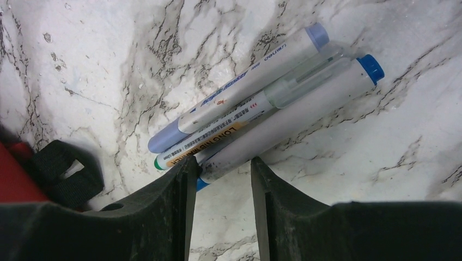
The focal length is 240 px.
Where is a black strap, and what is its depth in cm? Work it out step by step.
Pixel: (70, 191)
Opposite edges: (46, 146), (87, 200)
Size in the image = sqrt((87 - 46)**2 + (200 - 146)**2) = 68 px
Physical size ~ 5.5 cm
Distance from the camera = focal length * physical size / size in the image = 240 * 5.5 / 68 = 19.4 cm
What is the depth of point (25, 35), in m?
0.154
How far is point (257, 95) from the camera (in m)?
0.124
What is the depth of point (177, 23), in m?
0.126
